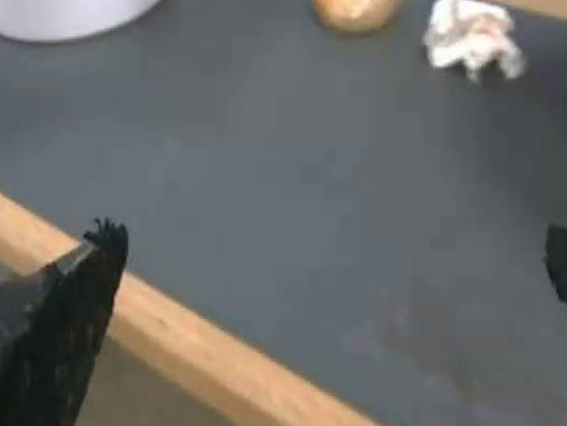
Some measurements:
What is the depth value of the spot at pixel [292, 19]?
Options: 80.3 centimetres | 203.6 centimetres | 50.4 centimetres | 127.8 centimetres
50.4 centimetres

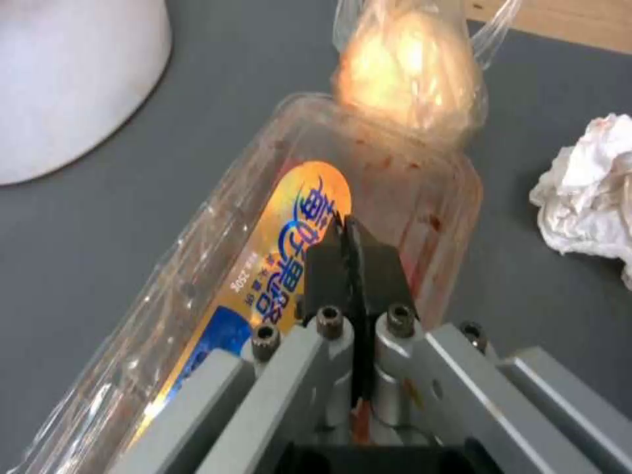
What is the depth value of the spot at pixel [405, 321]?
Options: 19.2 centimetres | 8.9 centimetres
8.9 centimetres

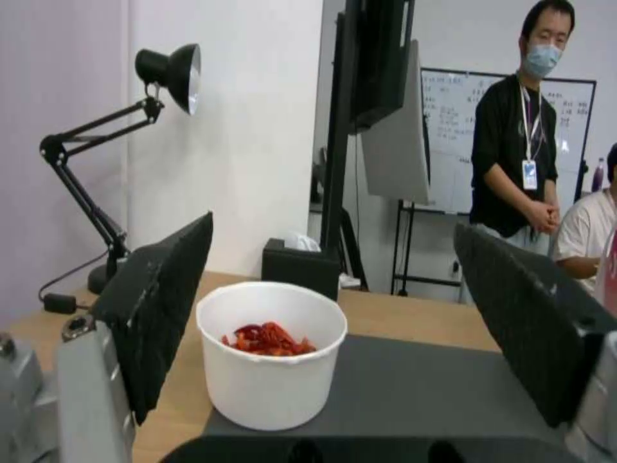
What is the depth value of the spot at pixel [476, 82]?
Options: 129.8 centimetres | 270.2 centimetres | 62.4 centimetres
270.2 centimetres

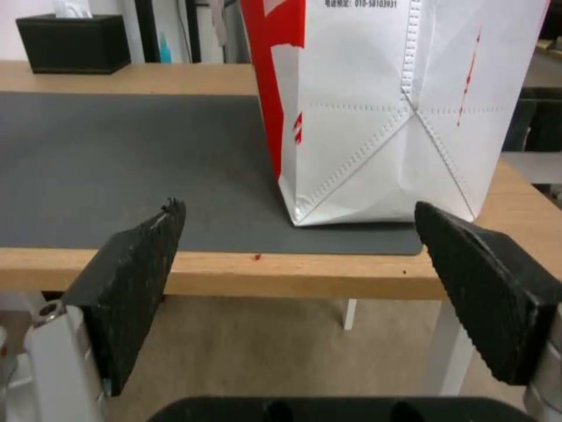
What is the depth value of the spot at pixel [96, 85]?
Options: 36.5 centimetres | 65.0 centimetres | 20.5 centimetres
65.0 centimetres

